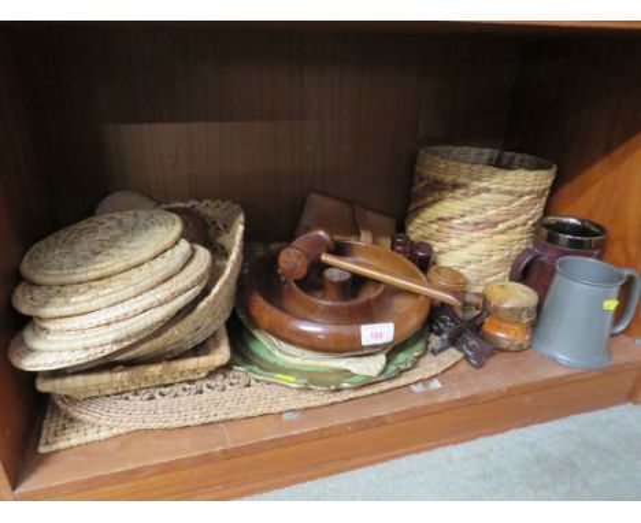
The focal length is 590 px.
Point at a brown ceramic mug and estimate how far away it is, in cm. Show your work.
Location: (555, 248)
Opposite edges: (512, 281), (595, 222)
Apparent size = sqrt((595 - 512)**2 + (281 - 222)**2) = 102 px
Real size ~ 14.0 cm
Distance = focal length * real size / apparent size = 590 * 14.0 / 102 = 81.0 cm
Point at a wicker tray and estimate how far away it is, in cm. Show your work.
Location: (140, 373)
Opposite edges: (40, 390), (229, 355)
Apparent size = sqrt((229 - 40)**2 + (390 - 355)**2) = 192 px
Real size ~ 20.8 cm
Distance = focal length * real size / apparent size = 590 * 20.8 / 192 = 63.9 cm
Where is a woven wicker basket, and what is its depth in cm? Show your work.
Location: (477, 207)
Opposite edges: (410, 234), (554, 177)
Apparent size = sqrt((554 - 410)**2 + (234 - 177)**2) = 155 px
Real size ~ 21.9 cm
Distance = focal length * real size / apparent size = 590 * 21.9 / 155 = 83.4 cm
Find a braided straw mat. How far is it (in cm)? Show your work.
Location: (203, 403)
Opposite edges: (43, 427), (458, 358)
Apparent size = sqrt((458 - 43)**2 + (427 - 358)**2) = 421 px
Real size ~ 46.4 cm
Distance = focal length * real size / apparent size = 590 * 46.4 / 421 = 65.0 cm
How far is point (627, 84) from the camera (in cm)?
77.8
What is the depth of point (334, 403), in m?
0.680
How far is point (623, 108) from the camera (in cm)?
78.4
